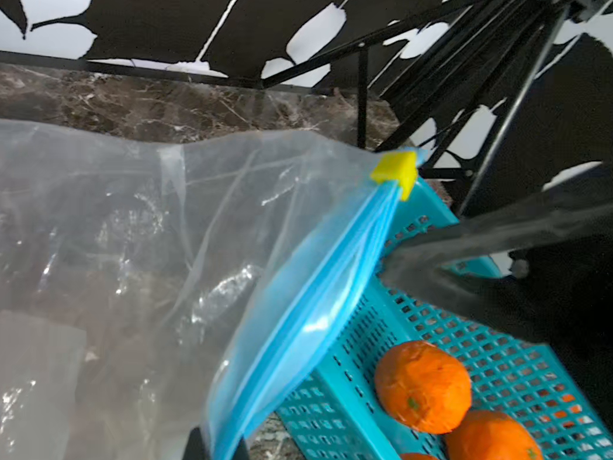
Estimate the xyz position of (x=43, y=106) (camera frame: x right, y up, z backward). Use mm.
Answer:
(-227, 101, -296)

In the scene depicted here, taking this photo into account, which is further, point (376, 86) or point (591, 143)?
point (376, 86)

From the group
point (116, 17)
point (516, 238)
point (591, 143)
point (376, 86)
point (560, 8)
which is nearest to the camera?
point (516, 238)

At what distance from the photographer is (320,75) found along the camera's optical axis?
64.8 centimetres

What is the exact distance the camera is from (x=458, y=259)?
13.3cm

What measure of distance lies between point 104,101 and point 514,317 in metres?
0.352

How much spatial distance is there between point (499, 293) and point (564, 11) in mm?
344

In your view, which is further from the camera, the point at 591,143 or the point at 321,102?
the point at 591,143

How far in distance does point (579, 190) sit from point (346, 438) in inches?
7.33

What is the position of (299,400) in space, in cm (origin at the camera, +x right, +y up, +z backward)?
(-0.8, -10.8, -27.6)

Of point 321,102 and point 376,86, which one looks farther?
point 376,86

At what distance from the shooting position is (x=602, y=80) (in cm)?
68.1

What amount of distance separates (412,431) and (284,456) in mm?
145

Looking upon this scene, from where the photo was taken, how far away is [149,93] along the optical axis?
39.1cm

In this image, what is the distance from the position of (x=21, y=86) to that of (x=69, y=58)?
95 mm

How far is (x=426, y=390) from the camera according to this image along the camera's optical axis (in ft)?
1.161

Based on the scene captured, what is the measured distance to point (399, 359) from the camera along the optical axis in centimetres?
36.9

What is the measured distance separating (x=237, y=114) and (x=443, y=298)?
385 millimetres

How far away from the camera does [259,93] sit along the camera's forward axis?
0.527 metres

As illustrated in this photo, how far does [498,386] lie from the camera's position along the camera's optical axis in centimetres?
44.0

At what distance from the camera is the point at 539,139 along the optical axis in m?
0.732

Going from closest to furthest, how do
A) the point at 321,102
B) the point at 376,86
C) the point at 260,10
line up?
the point at 260,10
the point at 321,102
the point at 376,86

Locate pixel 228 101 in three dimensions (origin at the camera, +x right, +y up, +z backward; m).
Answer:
(-0.098, 0.149, -0.474)
